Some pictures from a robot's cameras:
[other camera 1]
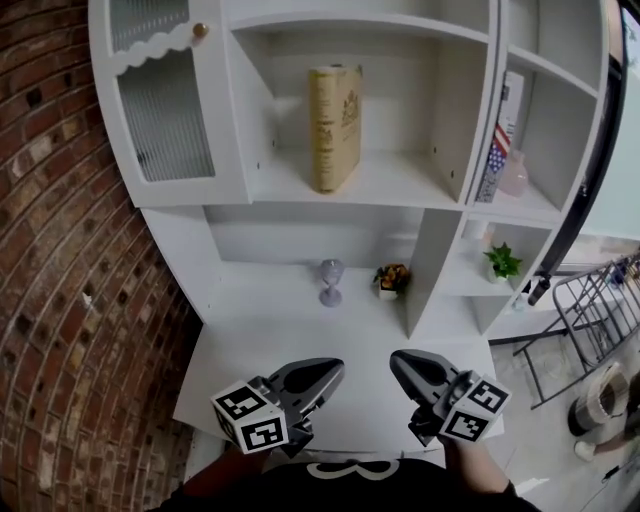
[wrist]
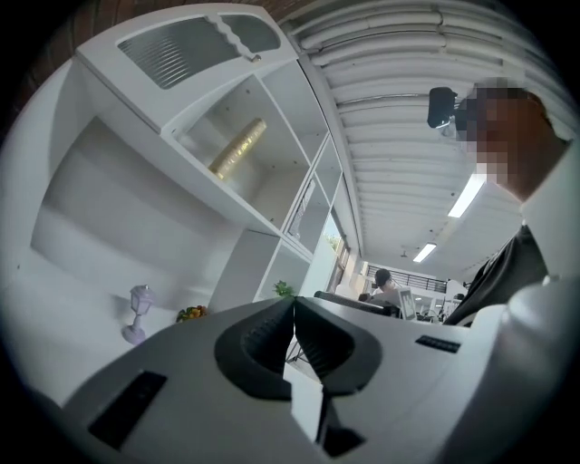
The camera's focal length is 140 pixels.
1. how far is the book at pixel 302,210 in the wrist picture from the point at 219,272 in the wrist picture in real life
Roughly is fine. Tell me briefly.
They're about 0.48 metres apart.
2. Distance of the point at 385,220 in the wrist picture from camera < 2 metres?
no
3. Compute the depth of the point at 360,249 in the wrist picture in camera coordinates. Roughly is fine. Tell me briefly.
Depth: 4.14 metres.
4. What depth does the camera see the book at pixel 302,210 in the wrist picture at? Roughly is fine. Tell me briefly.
The book at pixel 302,210 in the wrist picture sits about 0.52 metres away.
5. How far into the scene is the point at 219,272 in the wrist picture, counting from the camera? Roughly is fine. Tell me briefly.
The camera is 0.60 metres from the point at 219,272 in the wrist picture.
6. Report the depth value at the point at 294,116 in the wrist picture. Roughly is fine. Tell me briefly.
That's 0.61 metres.
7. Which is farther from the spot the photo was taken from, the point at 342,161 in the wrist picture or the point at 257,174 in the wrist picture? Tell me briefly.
The point at 342,161 in the wrist picture is further.
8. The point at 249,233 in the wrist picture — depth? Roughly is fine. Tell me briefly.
Somewhere near 0.54 metres.
